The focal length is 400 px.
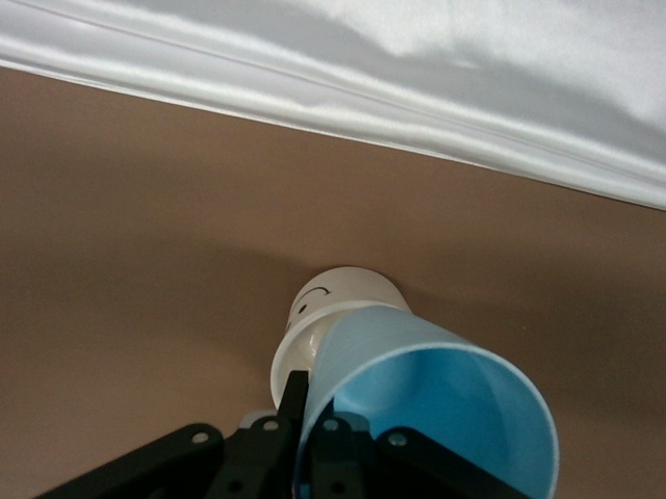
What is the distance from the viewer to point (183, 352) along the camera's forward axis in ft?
0.993

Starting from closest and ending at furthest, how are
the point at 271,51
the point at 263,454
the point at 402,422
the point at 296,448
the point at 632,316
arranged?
the point at 263,454
the point at 296,448
the point at 402,422
the point at 271,51
the point at 632,316

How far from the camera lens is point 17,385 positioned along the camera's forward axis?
12.02 inches

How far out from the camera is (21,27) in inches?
9.58

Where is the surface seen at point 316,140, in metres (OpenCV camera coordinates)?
(-0.013, -0.075, 0.269)

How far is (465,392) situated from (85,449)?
1.020 ft

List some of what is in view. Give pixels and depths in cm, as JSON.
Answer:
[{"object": "cloth", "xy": [416, 74], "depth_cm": 25.2}, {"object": "white mug", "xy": [328, 317], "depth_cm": 20.4}, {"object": "blue cup", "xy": [437, 405], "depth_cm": 18.4}]

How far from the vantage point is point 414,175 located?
0.905ft

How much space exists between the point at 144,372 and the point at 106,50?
0.224 meters

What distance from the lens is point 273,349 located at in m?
0.303

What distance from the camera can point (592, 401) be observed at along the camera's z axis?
0.320 meters

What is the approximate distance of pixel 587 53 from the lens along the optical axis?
0.837 ft

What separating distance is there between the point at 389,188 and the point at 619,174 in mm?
158

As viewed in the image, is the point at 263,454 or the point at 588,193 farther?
the point at 588,193

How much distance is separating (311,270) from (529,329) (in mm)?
170

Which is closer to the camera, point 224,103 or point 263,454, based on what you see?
point 263,454

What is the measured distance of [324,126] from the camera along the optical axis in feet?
0.860

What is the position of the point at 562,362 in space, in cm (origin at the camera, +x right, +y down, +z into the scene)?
(17.6, 8.4, 31.1)
